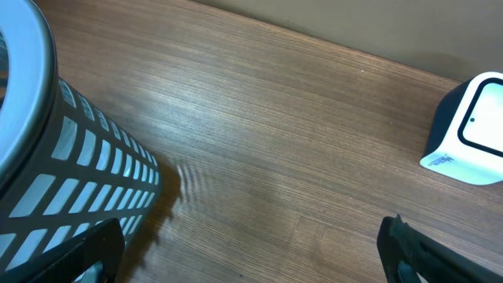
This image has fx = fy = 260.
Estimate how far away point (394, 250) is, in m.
0.08
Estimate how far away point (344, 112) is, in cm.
39.5
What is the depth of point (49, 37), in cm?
12.0
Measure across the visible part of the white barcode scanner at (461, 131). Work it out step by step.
True size ≈ 13.2 cm
Endpoints: (461, 84), (461, 181)
Size in pixels = 181 - 84 = 97 px
